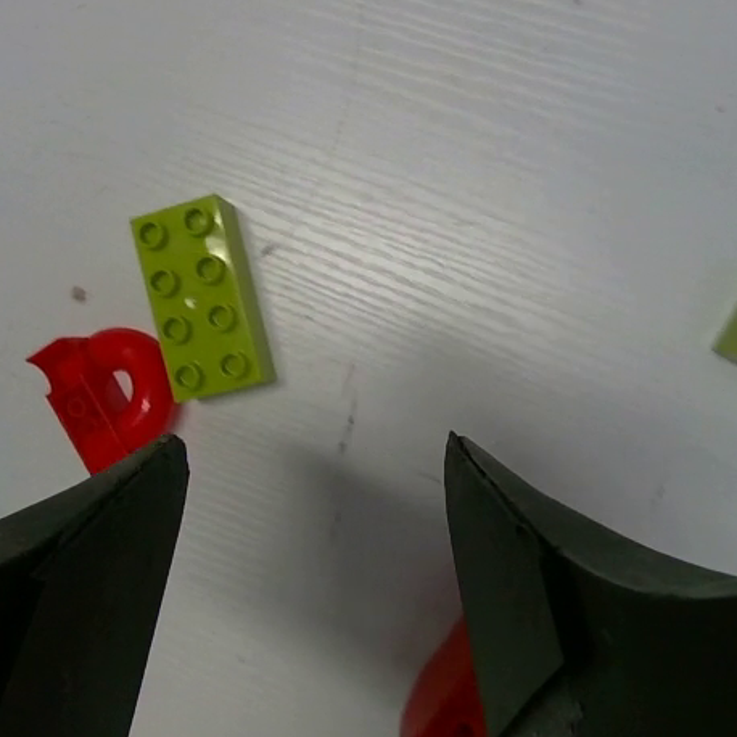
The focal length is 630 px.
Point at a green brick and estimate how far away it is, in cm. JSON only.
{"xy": [192, 256], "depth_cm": 20.5}
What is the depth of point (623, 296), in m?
0.205
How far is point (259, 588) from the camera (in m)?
0.230
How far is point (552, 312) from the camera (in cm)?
20.9
